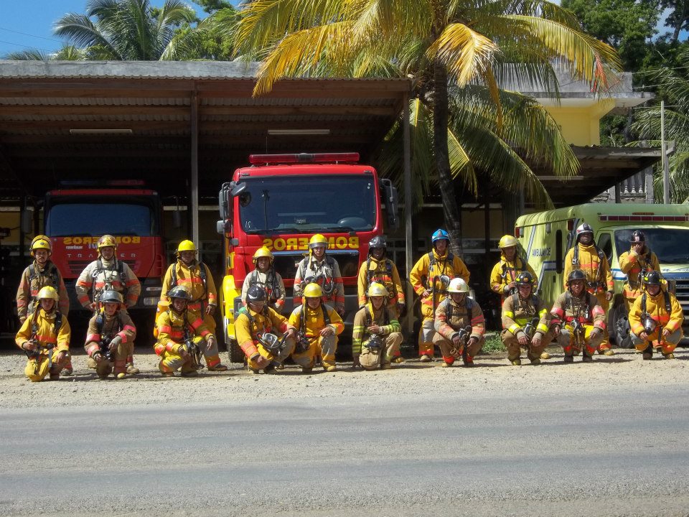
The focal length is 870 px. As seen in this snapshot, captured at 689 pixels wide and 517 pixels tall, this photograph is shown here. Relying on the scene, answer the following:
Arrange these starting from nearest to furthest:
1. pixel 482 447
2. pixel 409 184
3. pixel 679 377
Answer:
pixel 482 447
pixel 679 377
pixel 409 184

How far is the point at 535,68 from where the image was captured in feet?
51.7

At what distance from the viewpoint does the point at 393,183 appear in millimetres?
17969

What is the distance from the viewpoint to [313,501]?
17.3 ft

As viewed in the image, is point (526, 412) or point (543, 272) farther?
point (543, 272)

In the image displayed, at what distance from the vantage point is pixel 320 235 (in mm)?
12172

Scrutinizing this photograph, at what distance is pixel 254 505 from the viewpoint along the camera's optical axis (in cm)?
520

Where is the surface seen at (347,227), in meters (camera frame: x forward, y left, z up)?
(12.73, -0.05, 0.45)

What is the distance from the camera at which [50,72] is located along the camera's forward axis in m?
18.4

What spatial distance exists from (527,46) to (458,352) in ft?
18.7

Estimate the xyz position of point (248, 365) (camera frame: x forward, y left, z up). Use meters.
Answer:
(11.94, 1.32, -1.47)

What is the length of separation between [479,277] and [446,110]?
9.21 m

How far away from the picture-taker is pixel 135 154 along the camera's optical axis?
65.7 ft

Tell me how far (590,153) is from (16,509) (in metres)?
16.4

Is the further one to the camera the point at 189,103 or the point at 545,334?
the point at 189,103

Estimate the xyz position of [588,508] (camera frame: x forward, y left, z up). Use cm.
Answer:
(508, -144, -147)

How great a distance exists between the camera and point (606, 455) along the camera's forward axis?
20.5 feet

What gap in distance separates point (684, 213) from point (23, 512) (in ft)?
43.6

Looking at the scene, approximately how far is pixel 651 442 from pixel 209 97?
10.7 metres

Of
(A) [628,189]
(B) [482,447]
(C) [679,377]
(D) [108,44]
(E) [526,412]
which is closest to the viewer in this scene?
(B) [482,447]

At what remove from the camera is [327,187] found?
12.8m

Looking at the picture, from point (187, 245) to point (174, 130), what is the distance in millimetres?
6251

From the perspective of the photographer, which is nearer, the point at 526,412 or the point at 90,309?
the point at 526,412
